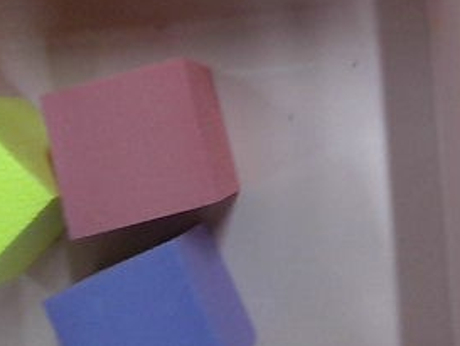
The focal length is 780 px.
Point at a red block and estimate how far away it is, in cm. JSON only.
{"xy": [137, 139], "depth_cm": 32.1}
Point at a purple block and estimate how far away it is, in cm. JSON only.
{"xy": [155, 333], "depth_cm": 31.2}
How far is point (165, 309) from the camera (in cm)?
31.3
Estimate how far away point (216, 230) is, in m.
0.38
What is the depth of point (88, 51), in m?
0.39
